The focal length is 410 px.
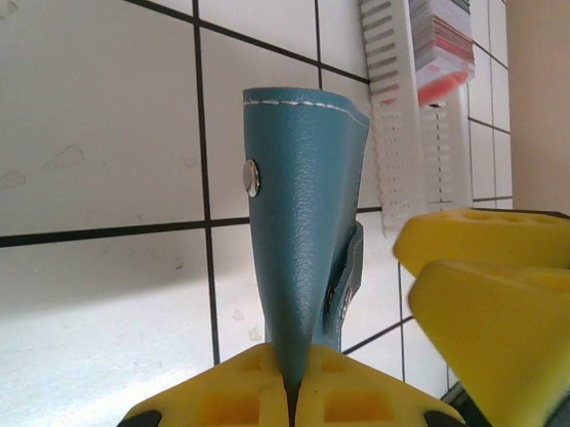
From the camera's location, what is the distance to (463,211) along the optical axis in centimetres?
15.2

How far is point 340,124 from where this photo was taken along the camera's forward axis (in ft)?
0.237

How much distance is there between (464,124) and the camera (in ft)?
1.181

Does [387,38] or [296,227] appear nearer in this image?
[296,227]

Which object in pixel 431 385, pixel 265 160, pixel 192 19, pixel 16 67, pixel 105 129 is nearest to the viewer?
pixel 265 160

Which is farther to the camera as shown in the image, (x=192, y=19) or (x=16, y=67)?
(x=192, y=19)

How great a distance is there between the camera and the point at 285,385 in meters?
0.076

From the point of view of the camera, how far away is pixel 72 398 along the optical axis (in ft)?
0.495

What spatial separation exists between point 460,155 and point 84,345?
32.8 centimetres

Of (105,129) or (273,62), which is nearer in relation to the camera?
(105,129)

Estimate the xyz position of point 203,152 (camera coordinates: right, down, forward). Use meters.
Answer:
(-0.040, -0.030, 0.200)

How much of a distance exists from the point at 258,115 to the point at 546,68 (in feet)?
2.380

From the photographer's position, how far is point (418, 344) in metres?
0.375

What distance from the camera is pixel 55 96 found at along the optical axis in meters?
0.150

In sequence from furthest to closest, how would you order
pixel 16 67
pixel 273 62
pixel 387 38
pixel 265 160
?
pixel 387 38 > pixel 273 62 > pixel 16 67 > pixel 265 160

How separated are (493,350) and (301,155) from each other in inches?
2.39

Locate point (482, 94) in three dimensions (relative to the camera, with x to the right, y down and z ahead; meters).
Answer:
(0.260, -0.157, 0.538)

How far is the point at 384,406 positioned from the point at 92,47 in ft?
0.543

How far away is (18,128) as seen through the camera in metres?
0.141

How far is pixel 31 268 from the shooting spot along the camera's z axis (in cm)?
14.2

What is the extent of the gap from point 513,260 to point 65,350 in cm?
16.4

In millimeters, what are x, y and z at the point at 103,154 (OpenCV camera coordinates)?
(-74, -24, 163)

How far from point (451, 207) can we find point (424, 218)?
10.31 inches
